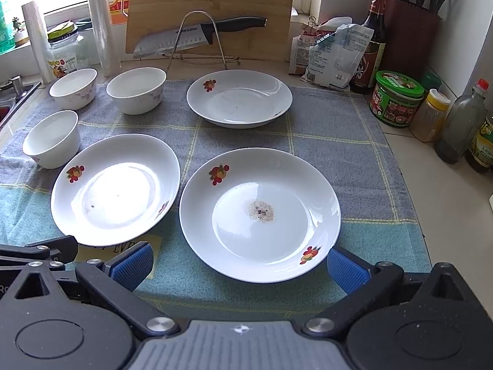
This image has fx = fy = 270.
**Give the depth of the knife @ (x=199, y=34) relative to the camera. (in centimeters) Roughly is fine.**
48cm

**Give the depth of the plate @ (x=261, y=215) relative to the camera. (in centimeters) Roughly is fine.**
32cm

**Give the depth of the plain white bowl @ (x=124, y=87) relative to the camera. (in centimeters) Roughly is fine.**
46cm

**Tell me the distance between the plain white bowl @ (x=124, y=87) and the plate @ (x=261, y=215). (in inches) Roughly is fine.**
14in

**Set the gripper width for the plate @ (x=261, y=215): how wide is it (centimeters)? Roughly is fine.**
18cm

